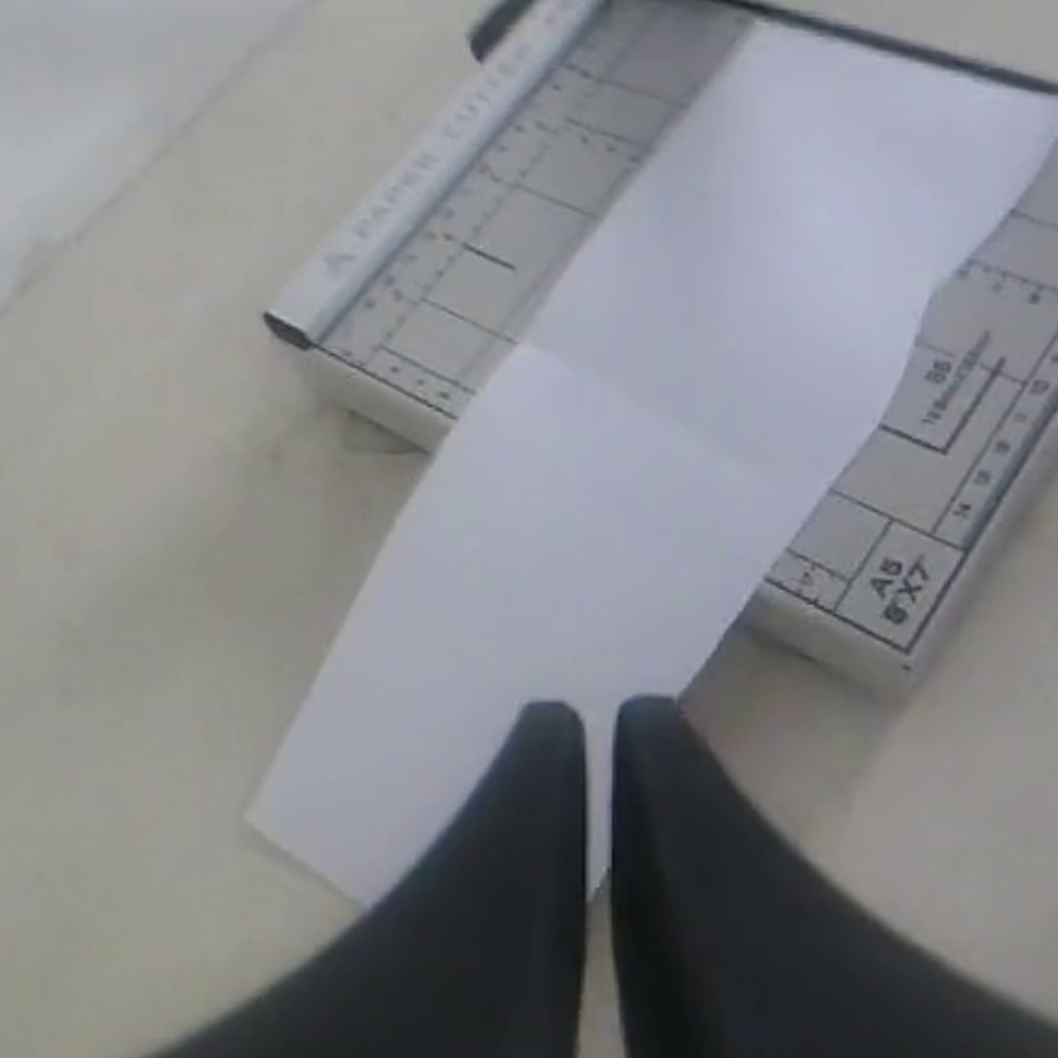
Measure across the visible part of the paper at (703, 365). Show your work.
Actual size ≈ 29.7 cm
Edges: (374, 898), (894, 58)
Size in the image = √((894 − 374)² + (898 − 58)²) = 988 px
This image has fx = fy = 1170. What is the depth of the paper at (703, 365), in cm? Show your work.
Distance = focal length × actual size / size in the image = 1170 × 29.7 / 988 = 35.2 cm
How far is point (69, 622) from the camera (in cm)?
38.1
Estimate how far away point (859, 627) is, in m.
0.289
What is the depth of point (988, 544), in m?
0.298
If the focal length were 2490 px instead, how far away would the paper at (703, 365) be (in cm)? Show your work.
Distance = focal length × actual size / size in the image = 2490 × 29.7 / 988 = 74.9 cm
